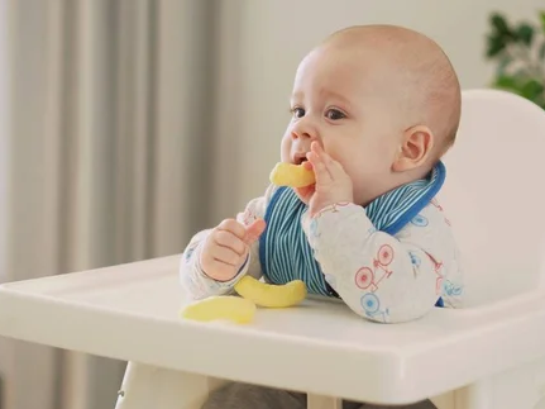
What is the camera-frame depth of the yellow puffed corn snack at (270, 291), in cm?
142.6
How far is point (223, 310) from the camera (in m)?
1.36
